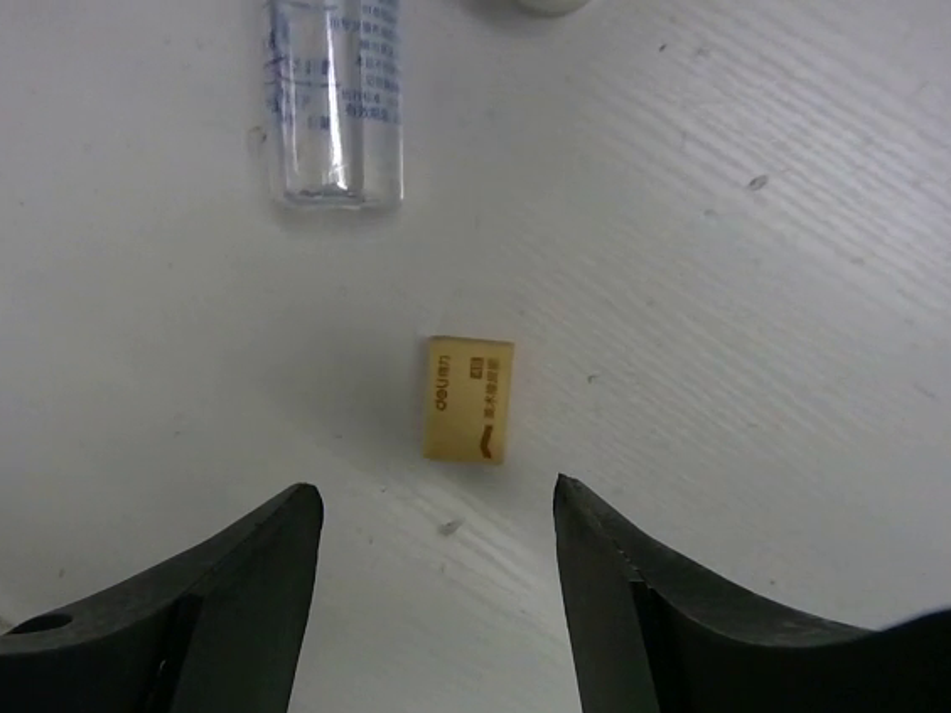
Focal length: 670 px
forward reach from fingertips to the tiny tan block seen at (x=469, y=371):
3.8 centimetres
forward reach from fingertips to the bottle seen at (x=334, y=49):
8.6 centimetres
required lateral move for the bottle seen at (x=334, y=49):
Left
